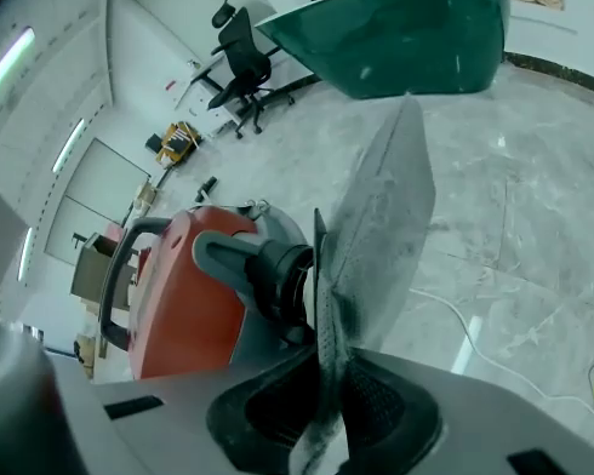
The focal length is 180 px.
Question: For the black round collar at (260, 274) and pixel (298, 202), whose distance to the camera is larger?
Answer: My answer is pixel (298, 202).

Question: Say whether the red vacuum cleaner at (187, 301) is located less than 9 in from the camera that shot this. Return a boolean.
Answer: true

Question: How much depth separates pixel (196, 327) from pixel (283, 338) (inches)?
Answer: Approximately 1.6 in.

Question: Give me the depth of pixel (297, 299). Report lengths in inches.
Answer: It's roughly 4.6 in from the lens.

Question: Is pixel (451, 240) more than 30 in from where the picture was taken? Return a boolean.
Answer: false

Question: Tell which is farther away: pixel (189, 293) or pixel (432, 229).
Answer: Pixel (432, 229) is the more distant one.

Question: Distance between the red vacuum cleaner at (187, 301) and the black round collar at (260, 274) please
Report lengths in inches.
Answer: I'd say 2.1 in.

